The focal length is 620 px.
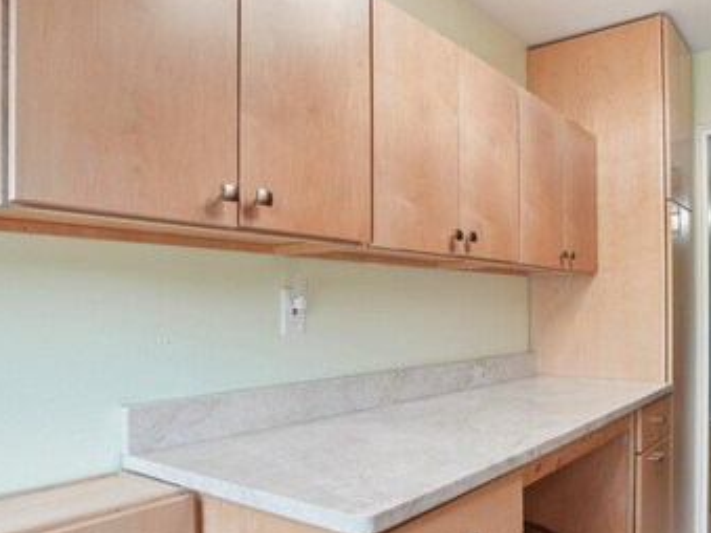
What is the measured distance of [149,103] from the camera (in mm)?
1130

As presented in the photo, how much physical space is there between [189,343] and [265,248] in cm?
30

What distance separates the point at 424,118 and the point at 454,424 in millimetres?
837

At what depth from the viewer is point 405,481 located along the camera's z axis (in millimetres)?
1119

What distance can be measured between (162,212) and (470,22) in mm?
1818

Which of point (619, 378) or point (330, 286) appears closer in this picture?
point (330, 286)

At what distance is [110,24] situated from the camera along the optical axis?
1.09m

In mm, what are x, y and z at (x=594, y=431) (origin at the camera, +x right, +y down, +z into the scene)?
(703, 483, 1743)

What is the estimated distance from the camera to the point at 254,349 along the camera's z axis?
1.64 metres

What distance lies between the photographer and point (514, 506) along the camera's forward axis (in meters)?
1.32

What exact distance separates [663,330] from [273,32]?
192 cm

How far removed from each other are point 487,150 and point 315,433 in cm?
102

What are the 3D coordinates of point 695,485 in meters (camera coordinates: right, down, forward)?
(1.56, 1.01, 2.67)

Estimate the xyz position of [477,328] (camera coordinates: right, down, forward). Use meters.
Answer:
(0.50, 0.25, 2.47)

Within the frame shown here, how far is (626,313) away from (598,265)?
240mm

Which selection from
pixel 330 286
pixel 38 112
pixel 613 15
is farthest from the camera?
pixel 613 15

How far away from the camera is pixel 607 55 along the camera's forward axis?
2.60 metres

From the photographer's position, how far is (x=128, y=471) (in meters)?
1.35

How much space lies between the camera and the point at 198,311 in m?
1.53

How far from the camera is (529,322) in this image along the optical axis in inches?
110

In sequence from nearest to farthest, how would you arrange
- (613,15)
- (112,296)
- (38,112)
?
1. (38,112)
2. (112,296)
3. (613,15)

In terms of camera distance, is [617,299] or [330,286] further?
[617,299]

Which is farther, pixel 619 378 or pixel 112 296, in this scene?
pixel 619 378
